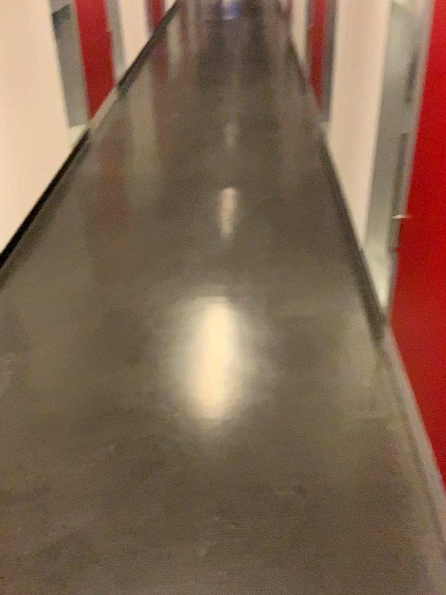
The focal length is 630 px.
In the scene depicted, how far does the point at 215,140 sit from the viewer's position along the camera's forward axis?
4.12 metres

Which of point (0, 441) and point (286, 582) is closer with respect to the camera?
point (286, 582)

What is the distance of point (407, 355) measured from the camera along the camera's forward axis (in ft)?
5.74

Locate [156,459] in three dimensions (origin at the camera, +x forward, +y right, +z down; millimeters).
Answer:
(1772, -185, 450)

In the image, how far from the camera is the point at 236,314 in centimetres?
239

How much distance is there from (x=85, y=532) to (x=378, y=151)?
1.41m

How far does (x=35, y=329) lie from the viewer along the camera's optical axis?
232 centimetres

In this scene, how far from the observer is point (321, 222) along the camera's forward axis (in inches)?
120

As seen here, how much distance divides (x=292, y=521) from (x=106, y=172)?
2593 mm

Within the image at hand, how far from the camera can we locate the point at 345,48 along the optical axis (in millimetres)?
2553

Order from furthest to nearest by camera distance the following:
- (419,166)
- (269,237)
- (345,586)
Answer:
(269,237) > (419,166) > (345,586)

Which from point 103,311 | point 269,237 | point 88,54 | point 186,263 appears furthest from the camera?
point 88,54

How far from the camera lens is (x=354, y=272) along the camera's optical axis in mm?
2608

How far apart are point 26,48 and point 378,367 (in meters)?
2.27

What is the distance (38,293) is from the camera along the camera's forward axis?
2.53m

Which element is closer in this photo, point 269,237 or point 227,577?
point 227,577

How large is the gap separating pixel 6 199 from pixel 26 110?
0.55 meters

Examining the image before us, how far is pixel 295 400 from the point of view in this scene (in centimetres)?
197

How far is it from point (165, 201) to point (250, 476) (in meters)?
1.89

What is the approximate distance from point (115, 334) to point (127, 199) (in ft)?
4.06

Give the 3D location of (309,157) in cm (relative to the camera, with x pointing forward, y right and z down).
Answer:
(376, 52, -84)

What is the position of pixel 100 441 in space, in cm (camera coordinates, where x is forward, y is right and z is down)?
(183, -35, 41)

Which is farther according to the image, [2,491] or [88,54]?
[88,54]
